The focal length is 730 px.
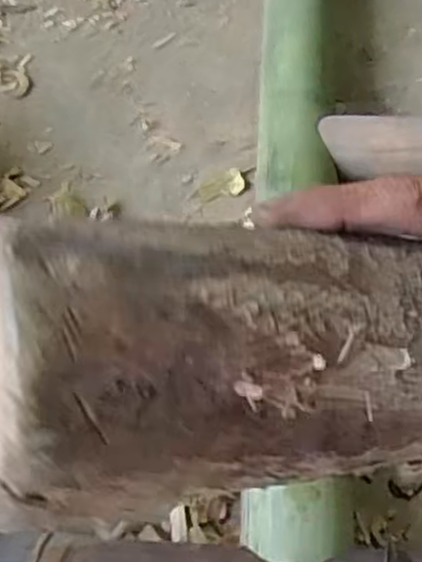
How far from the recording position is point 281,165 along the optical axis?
0.497 meters

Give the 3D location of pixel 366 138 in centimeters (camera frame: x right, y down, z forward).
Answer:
(11.0, -10.2, 50.5)

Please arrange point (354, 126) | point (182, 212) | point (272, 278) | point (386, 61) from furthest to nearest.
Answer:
point (386, 61), point (182, 212), point (354, 126), point (272, 278)

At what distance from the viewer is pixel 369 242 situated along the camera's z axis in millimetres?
206

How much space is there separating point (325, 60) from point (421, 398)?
412mm

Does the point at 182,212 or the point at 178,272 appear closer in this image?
the point at 178,272

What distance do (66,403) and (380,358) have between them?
0.259 ft

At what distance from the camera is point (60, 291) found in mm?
161

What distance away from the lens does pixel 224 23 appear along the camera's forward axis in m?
0.666

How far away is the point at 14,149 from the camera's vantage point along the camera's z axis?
1.972 feet

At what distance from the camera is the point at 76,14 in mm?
691

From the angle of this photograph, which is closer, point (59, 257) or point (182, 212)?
point (59, 257)

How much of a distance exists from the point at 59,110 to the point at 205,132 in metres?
0.128

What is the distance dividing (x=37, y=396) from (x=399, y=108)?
0.519m

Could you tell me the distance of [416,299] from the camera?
0.648 feet

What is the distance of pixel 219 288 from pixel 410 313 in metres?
0.055

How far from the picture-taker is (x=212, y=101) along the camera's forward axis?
2.019ft

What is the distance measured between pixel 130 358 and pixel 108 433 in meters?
0.017

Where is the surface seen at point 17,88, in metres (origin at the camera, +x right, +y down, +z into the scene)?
(-0.170, -0.170, 0.642)

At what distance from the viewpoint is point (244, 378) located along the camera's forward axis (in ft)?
0.570

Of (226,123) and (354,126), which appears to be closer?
(354,126)

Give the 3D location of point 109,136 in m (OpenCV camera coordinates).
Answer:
(-0.084, -0.121, 0.603)

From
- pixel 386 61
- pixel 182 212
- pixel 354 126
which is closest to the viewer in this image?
pixel 354 126
